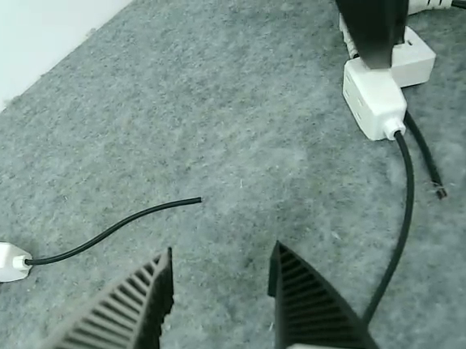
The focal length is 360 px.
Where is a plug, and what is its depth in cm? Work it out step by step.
Pixel: (375, 100)
Opposite edges: (351, 109), (398, 86)
Size in the image = sqrt((398 - 351)^2 + (109 - 86)^2) = 52 px
Physical size: about 3.1 cm
Distance = focal length * physical size / size in the image = 360 * 3.1 / 52 = 21.5 cm
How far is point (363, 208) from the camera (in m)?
0.205
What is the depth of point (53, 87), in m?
0.393
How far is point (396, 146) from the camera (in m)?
0.218
